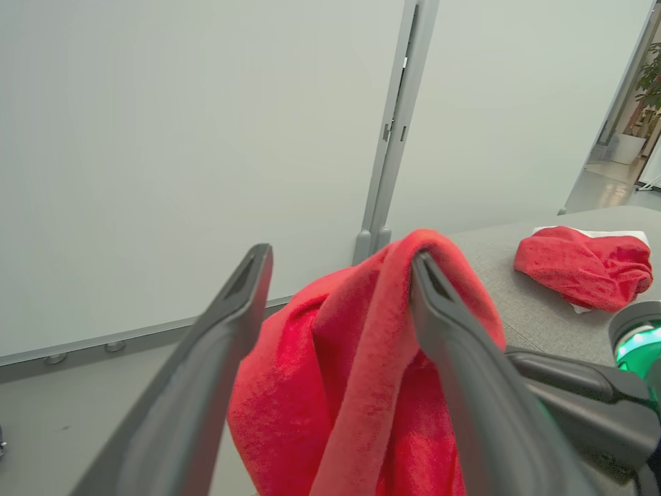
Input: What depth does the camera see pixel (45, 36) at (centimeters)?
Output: 39.6 centimeters
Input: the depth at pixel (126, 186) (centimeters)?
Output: 53.2 centimeters
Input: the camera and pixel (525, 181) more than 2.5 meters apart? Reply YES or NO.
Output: NO
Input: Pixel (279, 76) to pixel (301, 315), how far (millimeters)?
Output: 546 millimeters
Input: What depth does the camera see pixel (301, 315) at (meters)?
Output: 0.134 meters
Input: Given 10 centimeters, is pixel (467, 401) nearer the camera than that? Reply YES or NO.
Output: YES
